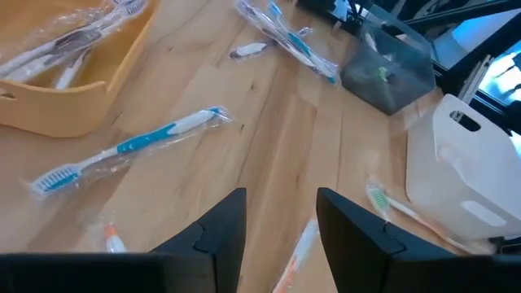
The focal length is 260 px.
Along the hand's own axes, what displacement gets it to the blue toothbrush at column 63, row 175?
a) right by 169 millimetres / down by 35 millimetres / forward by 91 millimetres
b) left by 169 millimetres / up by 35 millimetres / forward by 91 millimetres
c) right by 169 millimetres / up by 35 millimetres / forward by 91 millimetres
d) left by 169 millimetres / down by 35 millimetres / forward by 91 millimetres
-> d
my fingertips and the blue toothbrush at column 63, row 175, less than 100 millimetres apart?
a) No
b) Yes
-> a
